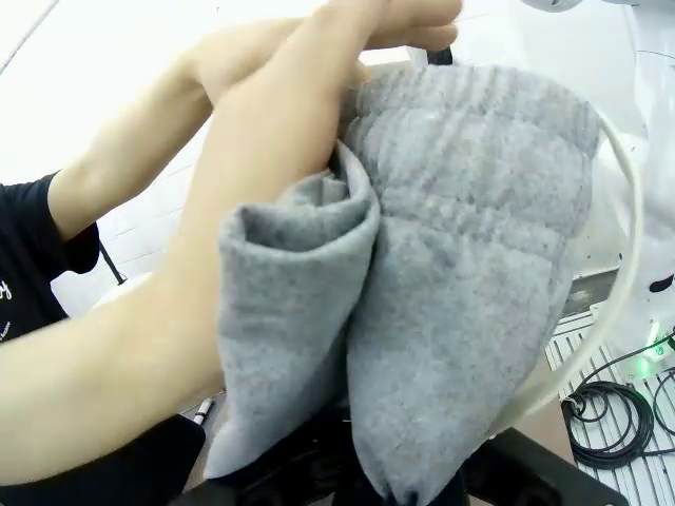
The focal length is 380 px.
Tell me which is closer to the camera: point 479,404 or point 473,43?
point 479,404

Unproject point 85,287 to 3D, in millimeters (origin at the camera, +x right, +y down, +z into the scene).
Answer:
(-1869, 222, 2413)

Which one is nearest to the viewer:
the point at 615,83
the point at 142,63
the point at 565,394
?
the point at 565,394

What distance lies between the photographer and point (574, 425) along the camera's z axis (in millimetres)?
500

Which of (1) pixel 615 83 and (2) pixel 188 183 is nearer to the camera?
(1) pixel 615 83

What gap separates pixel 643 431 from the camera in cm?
41.4

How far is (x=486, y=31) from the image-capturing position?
1346 millimetres

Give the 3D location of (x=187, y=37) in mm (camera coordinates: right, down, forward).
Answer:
(-727, -1070, 1539)

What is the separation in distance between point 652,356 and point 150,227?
2320mm

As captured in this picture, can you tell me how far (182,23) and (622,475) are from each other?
86.22 inches

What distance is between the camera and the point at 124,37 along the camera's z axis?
1531 mm

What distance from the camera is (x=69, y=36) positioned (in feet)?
4.910

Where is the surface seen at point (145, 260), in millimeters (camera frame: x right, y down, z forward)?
(-1207, 21, 2197)

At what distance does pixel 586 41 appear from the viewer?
3.979 ft

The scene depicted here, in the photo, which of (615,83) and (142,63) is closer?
(615,83)

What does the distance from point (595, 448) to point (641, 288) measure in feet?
0.908

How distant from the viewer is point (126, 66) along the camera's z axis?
161.9 centimetres

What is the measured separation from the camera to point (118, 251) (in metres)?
2.203

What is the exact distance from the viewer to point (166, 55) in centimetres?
158.8

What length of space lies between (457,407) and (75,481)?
22.49 inches

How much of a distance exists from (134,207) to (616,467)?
7.792 ft

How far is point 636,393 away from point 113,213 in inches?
99.73

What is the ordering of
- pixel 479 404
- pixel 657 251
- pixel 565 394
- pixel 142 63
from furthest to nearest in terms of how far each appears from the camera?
1. pixel 142 63
2. pixel 565 394
3. pixel 657 251
4. pixel 479 404
